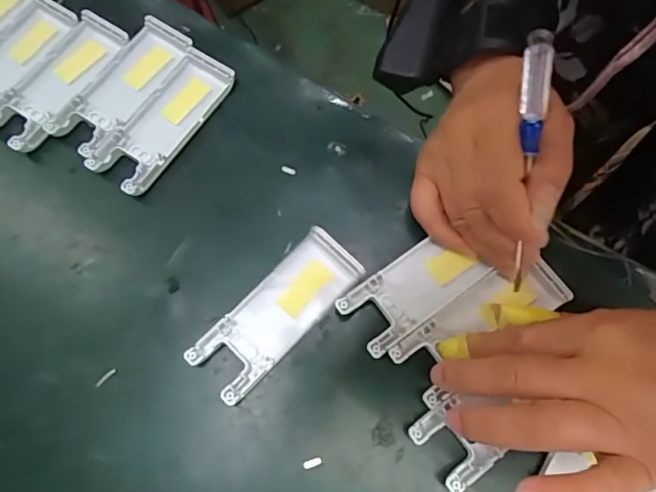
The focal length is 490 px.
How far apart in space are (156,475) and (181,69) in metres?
0.250

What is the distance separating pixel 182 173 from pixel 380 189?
127mm

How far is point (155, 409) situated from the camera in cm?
26.5

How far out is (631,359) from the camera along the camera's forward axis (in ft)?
0.700

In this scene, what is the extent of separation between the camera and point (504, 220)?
0.793 ft

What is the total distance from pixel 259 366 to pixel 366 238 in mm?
98

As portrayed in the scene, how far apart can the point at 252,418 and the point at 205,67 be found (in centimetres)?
22.6

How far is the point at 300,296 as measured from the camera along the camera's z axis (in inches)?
11.15

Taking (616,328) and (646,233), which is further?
(646,233)

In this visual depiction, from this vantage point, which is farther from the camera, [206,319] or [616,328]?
[206,319]

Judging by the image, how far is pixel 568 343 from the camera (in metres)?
0.226

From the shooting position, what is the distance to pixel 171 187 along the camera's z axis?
12.02 inches

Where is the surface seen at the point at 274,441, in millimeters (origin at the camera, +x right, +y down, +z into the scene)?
(-29, 105, 261)

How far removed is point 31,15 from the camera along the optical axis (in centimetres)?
33.8

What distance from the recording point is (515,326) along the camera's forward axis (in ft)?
0.832

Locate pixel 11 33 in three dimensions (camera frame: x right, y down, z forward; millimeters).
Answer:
(-218, -146, 334)

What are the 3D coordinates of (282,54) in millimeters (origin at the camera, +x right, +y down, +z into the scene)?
(-116, -484, 1229)

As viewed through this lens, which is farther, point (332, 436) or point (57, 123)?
point (57, 123)

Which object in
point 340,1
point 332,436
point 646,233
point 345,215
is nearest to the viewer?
point 332,436

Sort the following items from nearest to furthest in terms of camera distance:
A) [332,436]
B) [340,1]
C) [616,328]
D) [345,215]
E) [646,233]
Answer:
[616,328] → [332,436] → [345,215] → [646,233] → [340,1]

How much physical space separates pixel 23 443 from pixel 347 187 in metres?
0.231

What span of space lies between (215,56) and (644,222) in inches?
20.09

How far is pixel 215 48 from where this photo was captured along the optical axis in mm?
328
